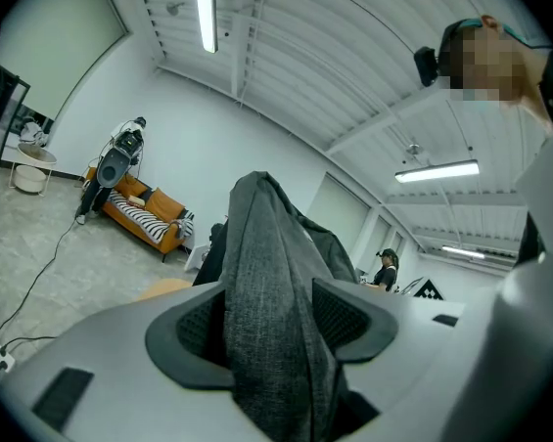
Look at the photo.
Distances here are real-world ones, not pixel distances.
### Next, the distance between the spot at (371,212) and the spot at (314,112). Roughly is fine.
approx. 2.4 m

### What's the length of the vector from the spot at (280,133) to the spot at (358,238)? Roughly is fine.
approx. 2.6 m

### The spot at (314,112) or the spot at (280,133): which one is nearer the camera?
the spot at (314,112)

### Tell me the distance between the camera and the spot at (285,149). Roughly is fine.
approx. 2.3 m

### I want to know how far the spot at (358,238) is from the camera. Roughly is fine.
approx. 3.0 m

